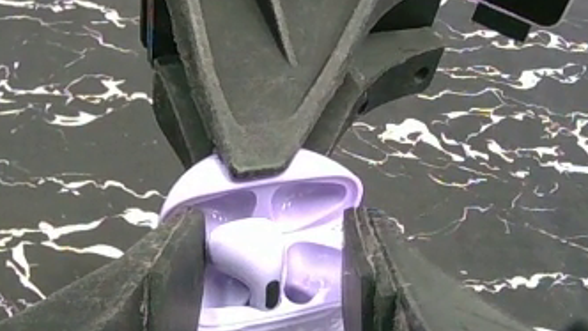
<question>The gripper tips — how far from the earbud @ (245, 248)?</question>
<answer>0.9 cm</answer>
